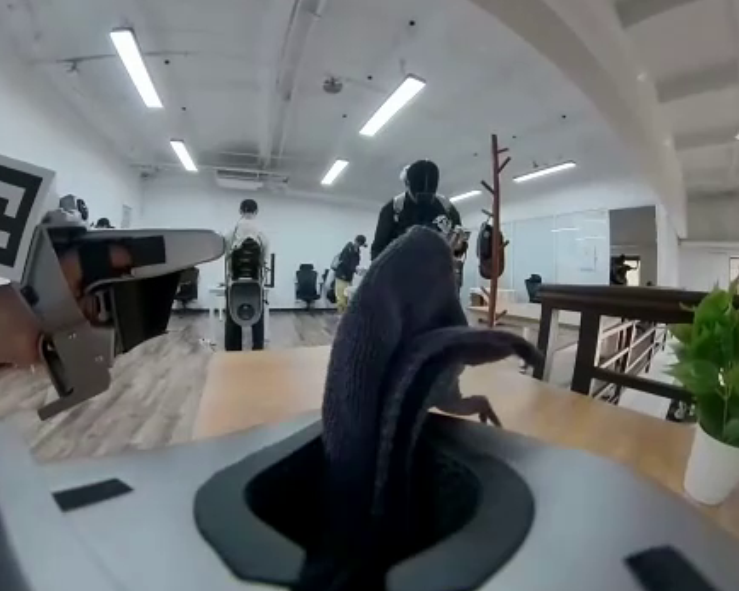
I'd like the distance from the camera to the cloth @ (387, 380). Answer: It's roughly 3 inches from the lens.
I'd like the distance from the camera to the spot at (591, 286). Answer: It's roughly 23 inches from the lens.
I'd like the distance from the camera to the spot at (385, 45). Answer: It's roughly 86 inches from the lens.
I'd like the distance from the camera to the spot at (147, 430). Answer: It's roughly 50 inches from the lens.
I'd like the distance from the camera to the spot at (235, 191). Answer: It's roughly 186 inches from the lens.
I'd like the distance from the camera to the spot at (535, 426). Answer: It's roughly 16 inches from the lens.
